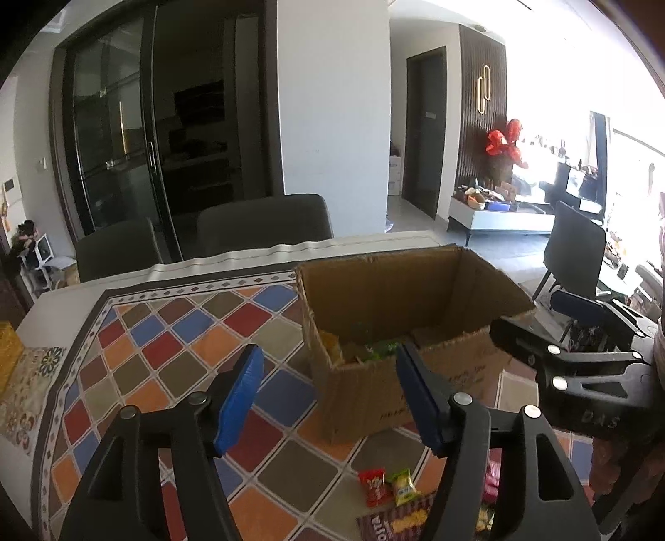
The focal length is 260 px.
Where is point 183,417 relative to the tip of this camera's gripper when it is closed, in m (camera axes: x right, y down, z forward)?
(-0.044, 0.006, -0.070)

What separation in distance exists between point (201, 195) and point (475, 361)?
341.0 centimetres

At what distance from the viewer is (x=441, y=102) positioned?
2208 millimetres

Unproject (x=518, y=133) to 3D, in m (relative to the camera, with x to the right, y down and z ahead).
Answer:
(2.032, -1.600, 1.820)

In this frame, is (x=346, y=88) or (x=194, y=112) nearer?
(x=346, y=88)

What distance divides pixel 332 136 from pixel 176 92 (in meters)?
2.697

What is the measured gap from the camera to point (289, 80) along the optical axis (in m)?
0.951

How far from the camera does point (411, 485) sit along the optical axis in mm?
190

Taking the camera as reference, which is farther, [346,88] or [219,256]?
[346,88]

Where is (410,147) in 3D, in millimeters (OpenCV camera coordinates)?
(1122, -1875, 3051)

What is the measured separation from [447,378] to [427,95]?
3.530 metres

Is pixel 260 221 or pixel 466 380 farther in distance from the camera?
pixel 260 221

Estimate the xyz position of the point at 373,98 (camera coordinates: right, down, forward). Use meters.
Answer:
(0.237, -0.982, 1.085)

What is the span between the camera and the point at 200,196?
9.383ft

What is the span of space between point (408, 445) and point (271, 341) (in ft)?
0.820

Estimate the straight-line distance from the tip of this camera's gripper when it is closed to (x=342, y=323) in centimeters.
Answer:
20.2

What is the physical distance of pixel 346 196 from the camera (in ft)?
4.572

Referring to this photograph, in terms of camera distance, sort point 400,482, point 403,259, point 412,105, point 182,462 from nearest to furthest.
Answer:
point 182,462
point 400,482
point 403,259
point 412,105

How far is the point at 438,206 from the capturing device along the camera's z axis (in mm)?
2635

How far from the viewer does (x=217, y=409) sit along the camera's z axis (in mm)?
68

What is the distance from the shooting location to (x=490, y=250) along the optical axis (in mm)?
2153

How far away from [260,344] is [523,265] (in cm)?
251.6

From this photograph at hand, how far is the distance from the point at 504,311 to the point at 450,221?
2.503 meters

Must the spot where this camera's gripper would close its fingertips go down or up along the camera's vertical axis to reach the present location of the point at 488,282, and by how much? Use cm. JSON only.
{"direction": "up", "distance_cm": 3.6}

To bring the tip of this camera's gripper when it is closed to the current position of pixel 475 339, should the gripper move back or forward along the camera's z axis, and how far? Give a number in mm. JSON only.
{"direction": "forward", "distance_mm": 51}

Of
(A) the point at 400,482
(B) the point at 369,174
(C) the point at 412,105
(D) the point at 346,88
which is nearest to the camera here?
(A) the point at 400,482

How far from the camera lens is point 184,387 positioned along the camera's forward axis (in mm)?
304
